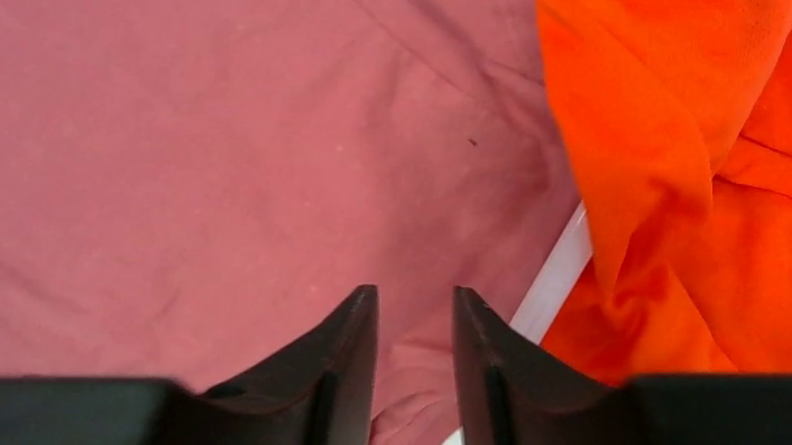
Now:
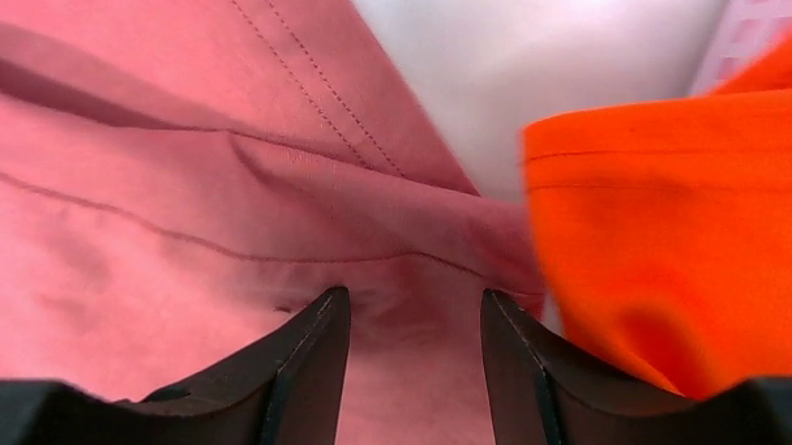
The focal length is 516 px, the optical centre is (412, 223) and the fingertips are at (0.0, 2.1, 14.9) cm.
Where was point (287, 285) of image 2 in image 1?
[474, 120]
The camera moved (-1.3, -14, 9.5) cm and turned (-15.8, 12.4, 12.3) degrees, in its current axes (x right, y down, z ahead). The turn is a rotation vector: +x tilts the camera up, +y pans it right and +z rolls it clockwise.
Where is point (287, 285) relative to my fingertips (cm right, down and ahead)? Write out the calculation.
Match in image 1: (474, 120)
Lens distortion: small
With the camera's turn undone = (474, 120) rotated by (15.8, -12.4, -12.3) degrees = (320, -41)
Shift in y = -41 - 285 = -326 px
Pixels from centre = -41 - 223 = -264 px
Depth = (focal length · move down - pixels from centre · move ahead) / shift = (516 · (-14) - (-264) · 9.5) / (-326) = (-7224 - (-2508)) / (-326) = -4716 / (-326) = 14.5 cm
Right of the camera = (x - centre x) · depth / focal length = (287 - 412) · 14.5 / 516 = -3.5 cm
Down from the camera = (y - centre y) · depth / focal length = (285 - 223) · 14.5 / 516 = 1.7 cm
Offset = (right, down, depth) - fingertips = (-3.5, 1.7, 14.5) - (0.0, 2.1, 14.9) = (-3.5, -0.4, -0.4) cm
Would the fingertips close on that exact spot? maybe
